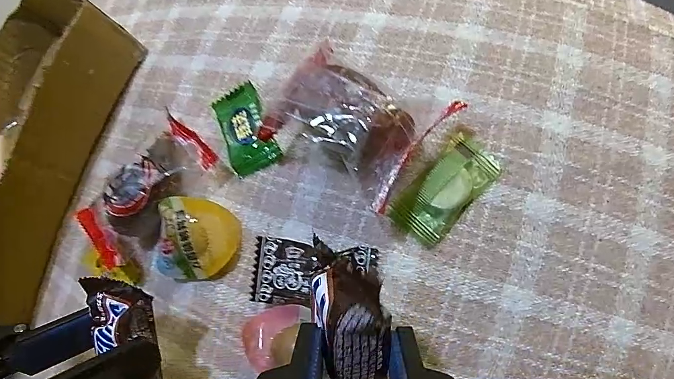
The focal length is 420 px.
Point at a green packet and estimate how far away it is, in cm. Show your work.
Location: (439, 195)
Edges: (423, 170), (464, 209)
Size in pixels = √((464 − 423)² + (209 − 170)²) = 57 px
Actual size ≈ 2.3 cm
Distance = focal length × actual size / size in pixels = 420 × 2.3 / 57 = 16.9 cm
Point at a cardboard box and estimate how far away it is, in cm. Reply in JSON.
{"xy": [62, 61], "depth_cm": 18.1}
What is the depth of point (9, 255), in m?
0.196
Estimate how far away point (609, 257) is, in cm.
14.4
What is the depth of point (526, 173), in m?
0.159
